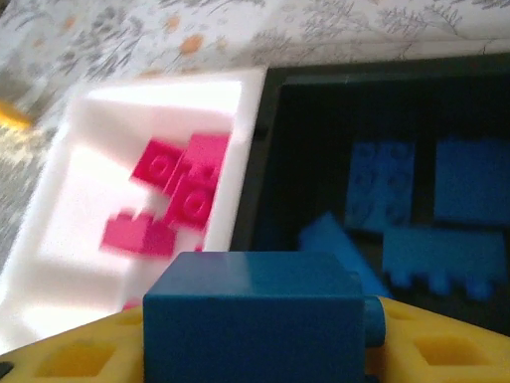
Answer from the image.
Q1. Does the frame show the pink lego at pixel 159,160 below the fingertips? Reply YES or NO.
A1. NO

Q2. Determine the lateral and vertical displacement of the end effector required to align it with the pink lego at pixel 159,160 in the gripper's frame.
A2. left by 0.065 metres / down by 0.029 metres

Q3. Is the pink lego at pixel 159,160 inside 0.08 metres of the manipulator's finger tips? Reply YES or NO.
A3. NO

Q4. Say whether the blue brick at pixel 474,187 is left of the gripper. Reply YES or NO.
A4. NO

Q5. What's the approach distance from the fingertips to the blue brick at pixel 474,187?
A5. 0.078 metres

